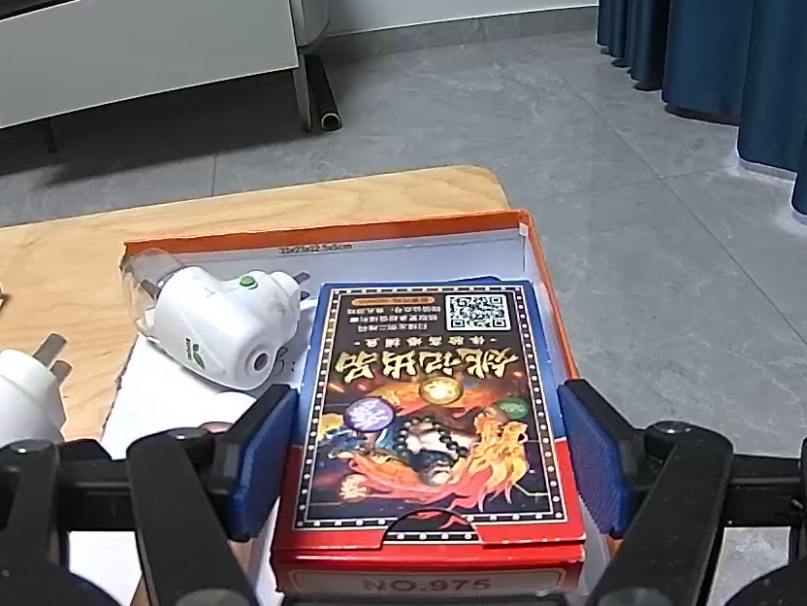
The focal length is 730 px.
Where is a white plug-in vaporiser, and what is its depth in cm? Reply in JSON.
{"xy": [227, 330], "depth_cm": 32.3}
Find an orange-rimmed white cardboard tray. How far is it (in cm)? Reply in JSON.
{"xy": [497, 242], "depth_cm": 38.2}
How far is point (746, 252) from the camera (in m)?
1.023
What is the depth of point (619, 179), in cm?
122.8
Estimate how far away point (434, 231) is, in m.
0.384
